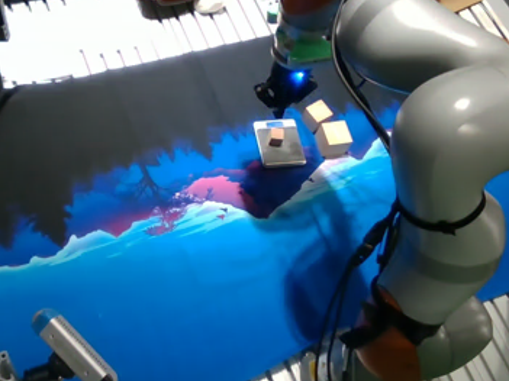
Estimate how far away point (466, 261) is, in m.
0.850
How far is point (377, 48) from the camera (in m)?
0.866
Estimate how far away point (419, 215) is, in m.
0.831
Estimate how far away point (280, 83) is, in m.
1.253
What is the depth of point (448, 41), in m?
0.831
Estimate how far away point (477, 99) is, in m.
0.733
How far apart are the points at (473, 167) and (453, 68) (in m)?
0.155
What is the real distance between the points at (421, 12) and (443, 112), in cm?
18.2
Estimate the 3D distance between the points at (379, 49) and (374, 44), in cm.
1.0
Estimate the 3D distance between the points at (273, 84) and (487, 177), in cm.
54.7
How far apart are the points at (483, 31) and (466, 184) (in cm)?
21.2
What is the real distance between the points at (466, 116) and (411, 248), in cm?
23.0
